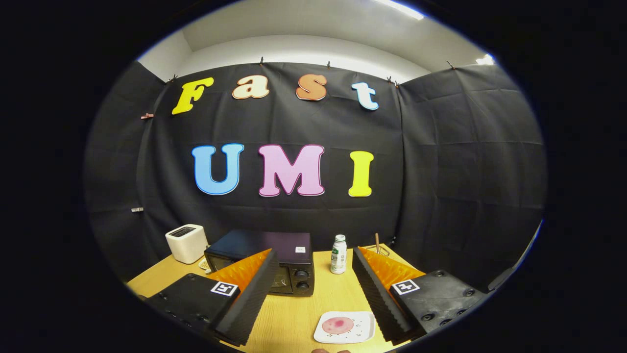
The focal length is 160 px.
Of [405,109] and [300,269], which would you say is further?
[405,109]

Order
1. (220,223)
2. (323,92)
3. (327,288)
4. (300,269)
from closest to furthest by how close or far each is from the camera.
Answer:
(300,269)
(327,288)
(220,223)
(323,92)

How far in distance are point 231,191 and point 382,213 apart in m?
0.95

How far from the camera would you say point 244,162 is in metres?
0.81

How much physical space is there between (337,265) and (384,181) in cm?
69.9

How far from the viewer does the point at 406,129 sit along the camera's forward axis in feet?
3.37

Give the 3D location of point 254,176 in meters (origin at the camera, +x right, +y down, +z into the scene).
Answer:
(-0.340, -0.038, 0.825)

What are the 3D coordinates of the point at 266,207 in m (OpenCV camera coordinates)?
(-0.280, 0.152, 0.836)

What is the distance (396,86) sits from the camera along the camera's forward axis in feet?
3.44

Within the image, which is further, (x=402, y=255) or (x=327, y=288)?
(x=402, y=255)

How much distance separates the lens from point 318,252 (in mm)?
751

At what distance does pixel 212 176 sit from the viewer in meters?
0.77

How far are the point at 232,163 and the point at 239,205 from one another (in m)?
0.27

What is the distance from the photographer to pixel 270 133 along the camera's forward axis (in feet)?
2.77

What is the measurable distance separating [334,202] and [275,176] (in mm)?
379

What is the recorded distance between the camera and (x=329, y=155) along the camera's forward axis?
0.92 meters

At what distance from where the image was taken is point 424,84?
79.6 cm

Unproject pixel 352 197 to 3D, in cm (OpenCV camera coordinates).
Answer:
(21.0, 10.0, 95.1)

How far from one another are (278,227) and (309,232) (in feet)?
0.59

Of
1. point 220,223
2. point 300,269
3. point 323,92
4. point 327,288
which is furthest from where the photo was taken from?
point 323,92

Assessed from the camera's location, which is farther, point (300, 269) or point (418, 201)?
point (418, 201)

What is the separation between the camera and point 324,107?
3.006ft

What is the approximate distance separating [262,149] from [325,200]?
48.6cm
